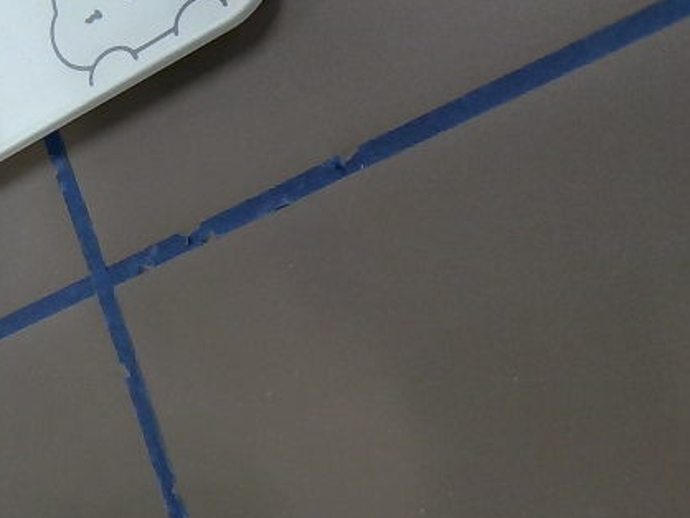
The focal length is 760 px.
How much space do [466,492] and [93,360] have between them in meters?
0.182

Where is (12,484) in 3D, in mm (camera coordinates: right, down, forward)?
(-166, 113, 370)

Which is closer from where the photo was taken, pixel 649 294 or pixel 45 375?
pixel 649 294

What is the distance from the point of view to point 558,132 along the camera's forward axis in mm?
296

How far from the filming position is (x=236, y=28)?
33.9 cm

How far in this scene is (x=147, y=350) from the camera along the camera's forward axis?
1.143 ft

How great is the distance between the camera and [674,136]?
28.4 centimetres

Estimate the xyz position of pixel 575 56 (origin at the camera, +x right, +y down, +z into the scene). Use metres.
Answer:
(0.087, -0.076, 0.295)

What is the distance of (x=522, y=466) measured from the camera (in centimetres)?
29.7

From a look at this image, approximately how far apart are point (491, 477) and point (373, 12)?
0.636 ft

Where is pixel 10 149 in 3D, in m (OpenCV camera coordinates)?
(-0.163, -0.054, 0.365)

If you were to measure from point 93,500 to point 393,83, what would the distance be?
0.237 metres

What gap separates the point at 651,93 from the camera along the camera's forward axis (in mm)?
287

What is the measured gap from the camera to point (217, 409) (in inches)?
13.26

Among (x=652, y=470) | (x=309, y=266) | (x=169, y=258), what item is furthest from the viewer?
(x=169, y=258)

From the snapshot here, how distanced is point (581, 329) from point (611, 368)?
0.018 m

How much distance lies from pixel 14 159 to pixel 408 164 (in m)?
0.202

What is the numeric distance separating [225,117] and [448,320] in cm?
13.3

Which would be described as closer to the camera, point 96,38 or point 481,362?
point 481,362

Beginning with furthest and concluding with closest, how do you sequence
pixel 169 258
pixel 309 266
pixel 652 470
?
pixel 169 258 → pixel 309 266 → pixel 652 470

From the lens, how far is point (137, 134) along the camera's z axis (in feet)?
1.159

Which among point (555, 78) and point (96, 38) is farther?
point (96, 38)

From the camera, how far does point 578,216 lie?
293 mm
